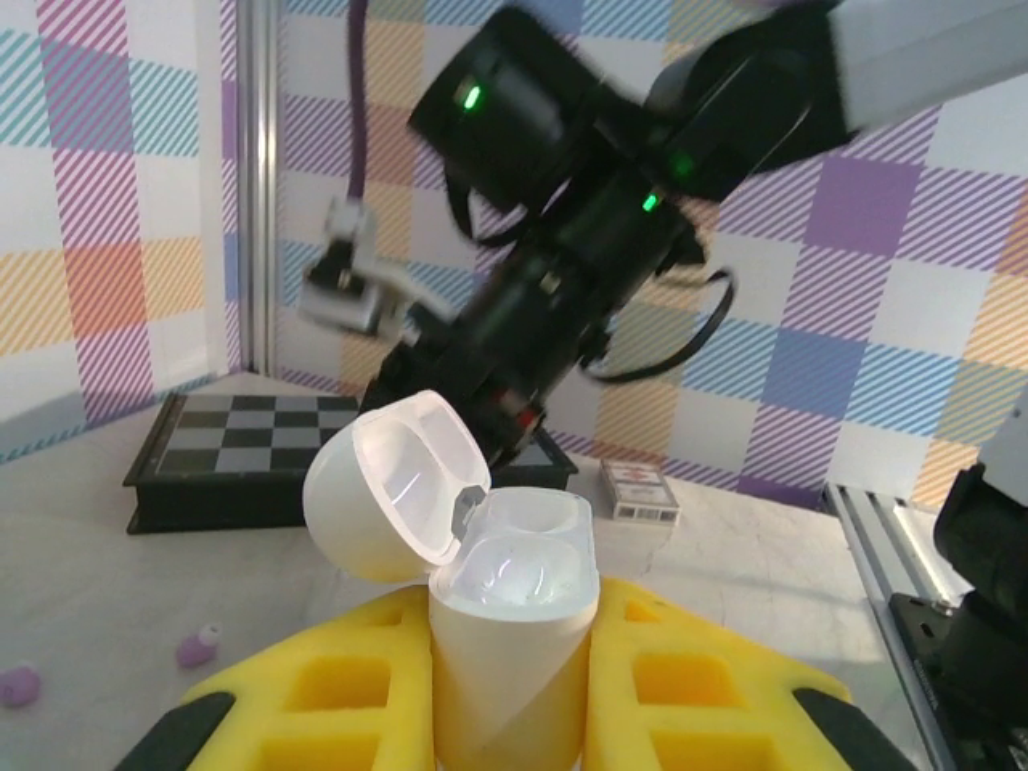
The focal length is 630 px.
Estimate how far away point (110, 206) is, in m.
0.620
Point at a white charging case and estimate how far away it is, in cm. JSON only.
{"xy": [511, 619], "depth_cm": 6.8}
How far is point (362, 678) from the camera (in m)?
0.069
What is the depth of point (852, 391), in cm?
66.9
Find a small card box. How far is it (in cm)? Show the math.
Position in the image: (640, 490)
Edges: (606, 488), (673, 495)
Size in the image = √((673 − 606)² + (495 − 488)²) = 67 px
True size ≈ 6.2 cm
Distance from the camera = focal length × true size / size in the image = 630 × 6.2 / 67 = 58.3 cm
